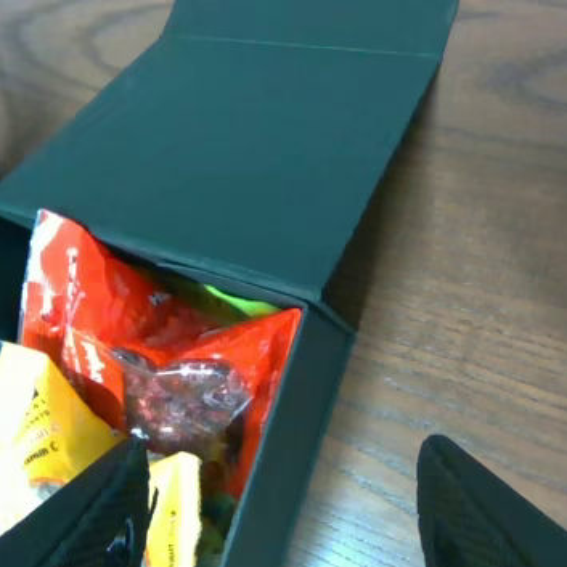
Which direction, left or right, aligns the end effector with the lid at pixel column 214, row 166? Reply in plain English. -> From the hand's current position, the lid at pixel column 214, row 166 is to the left.
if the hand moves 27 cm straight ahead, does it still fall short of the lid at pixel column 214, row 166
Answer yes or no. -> no
